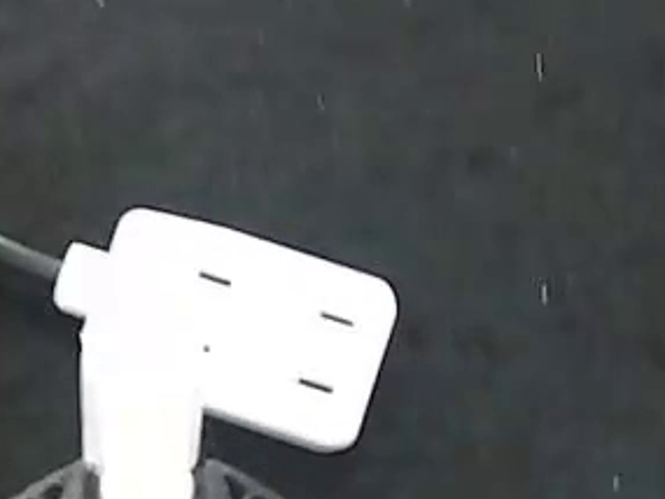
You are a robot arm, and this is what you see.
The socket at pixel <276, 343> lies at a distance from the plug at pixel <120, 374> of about 2.0 in.
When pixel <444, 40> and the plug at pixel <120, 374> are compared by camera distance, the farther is pixel <444, 40>.
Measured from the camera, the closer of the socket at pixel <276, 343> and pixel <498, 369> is the socket at pixel <276, 343>.
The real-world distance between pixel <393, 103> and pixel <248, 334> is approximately 2.3 in.
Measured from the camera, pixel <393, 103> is 8.1 in away.
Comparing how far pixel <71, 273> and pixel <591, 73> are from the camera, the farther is pixel <591, 73>.
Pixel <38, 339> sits 7.4 in from the camera.
